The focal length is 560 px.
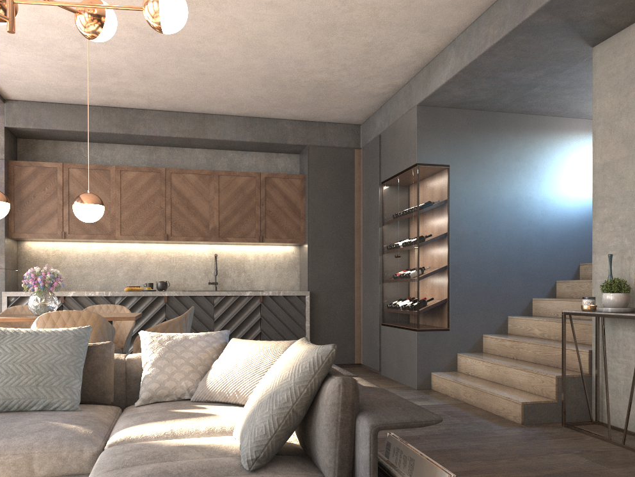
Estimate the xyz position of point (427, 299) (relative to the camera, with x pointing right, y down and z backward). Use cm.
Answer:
(107, 59, -547)

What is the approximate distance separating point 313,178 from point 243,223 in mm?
1014

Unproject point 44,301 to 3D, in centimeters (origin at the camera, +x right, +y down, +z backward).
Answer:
(-212, 49, -435)

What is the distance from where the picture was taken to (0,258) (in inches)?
243

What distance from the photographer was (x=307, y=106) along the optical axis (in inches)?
260

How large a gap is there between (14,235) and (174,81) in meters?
2.54

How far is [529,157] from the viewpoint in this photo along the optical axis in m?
5.87

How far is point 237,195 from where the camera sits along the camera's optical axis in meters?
6.99

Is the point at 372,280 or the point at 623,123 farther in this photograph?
the point at 372,280

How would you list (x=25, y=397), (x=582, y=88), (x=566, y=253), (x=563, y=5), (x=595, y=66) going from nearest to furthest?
(x=25, y=397), (x=563, y=5), (x=595, y=66), (x=582, y=88), (x=566, y=253)

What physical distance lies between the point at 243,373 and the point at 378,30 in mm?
3148

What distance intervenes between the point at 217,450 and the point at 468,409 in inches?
118

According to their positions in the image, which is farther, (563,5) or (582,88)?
(582,88)

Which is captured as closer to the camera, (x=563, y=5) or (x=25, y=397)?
(x=25, y=397)

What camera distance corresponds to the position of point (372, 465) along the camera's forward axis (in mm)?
1644

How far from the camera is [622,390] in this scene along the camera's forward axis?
12.5 feet

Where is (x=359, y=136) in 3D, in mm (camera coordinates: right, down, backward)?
(525, -1273, -7281)

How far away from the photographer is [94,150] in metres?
6.98

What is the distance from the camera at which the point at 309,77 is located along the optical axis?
5738mm

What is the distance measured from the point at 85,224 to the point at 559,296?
527cm

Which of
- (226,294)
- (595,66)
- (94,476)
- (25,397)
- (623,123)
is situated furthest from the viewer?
(226,294)

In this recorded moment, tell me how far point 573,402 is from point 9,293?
561cm

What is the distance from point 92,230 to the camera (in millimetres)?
6559
